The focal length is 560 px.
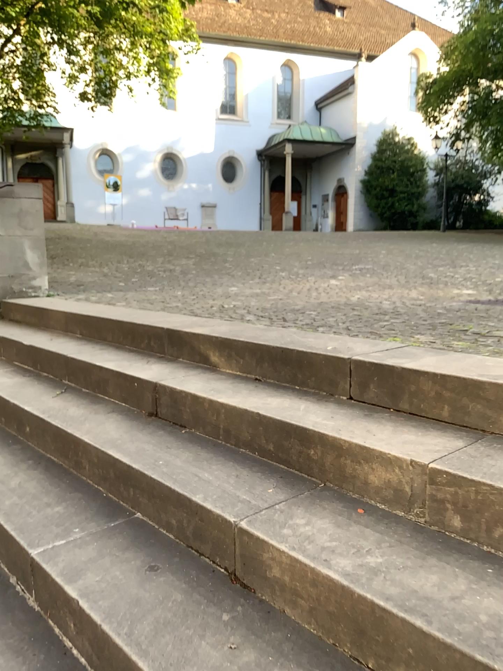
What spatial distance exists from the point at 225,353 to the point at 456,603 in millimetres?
1521

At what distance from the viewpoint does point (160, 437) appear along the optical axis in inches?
79.1

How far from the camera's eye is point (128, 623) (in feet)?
4.02

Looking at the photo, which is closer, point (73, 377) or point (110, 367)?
point (110, 367)

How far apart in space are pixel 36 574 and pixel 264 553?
2.17 ft

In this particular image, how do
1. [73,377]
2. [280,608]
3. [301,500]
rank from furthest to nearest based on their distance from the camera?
1. [73,377]
2. [301,500]
3. [280,608]

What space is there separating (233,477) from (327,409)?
38cm

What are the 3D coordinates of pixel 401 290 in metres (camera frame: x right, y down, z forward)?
(1.23, -0.30, 4.58)

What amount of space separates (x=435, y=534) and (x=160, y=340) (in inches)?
72.6

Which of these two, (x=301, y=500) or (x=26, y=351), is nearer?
(x=301, y=500)

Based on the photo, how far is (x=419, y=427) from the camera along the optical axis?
5.36ft

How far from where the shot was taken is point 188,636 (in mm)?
1173

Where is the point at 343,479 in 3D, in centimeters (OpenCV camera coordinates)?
(25, 41, 153)

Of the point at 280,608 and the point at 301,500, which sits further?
the point at 301,500

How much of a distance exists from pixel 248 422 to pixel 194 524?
0.42 m

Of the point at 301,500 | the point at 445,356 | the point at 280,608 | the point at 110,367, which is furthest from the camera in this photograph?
the point at 110,367

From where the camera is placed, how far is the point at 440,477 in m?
1.31

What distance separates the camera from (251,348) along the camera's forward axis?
231cm

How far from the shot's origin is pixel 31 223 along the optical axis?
4641mm

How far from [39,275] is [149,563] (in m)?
3.68

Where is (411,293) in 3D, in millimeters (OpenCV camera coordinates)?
(1282, -275, 4473)

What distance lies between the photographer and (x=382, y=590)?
109 cm

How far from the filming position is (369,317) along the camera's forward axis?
3.77 meters
